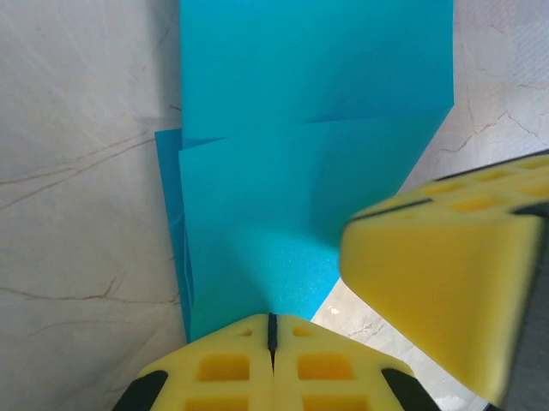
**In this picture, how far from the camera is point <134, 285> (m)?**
Around 0.068 m.

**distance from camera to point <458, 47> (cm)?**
About 12.6 cm from the camera.

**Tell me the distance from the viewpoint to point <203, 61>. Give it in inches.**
It's about 2.6 in away.

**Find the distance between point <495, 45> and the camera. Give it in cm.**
Somewhere near 14.5 cm.

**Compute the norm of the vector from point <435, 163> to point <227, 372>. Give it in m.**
Roughly 0.112 m in a straight line.

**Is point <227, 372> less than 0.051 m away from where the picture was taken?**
nope

